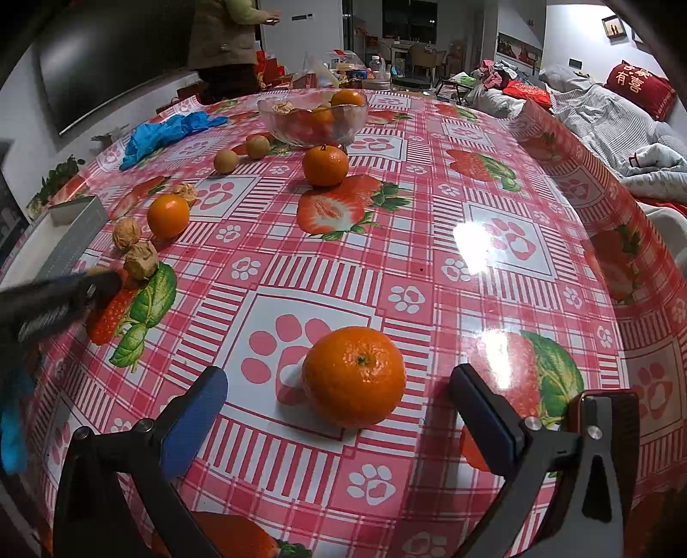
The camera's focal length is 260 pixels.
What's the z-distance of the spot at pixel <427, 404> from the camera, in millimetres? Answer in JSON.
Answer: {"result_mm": 106}
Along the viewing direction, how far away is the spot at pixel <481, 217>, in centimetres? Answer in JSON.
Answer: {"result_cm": 18.2}
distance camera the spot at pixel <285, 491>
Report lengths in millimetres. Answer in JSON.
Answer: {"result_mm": 84}
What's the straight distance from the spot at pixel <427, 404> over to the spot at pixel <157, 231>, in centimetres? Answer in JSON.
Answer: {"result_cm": 20.9}
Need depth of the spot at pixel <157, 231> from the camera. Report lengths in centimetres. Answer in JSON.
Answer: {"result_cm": 16.4}
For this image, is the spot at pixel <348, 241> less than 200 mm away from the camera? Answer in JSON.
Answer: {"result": true}
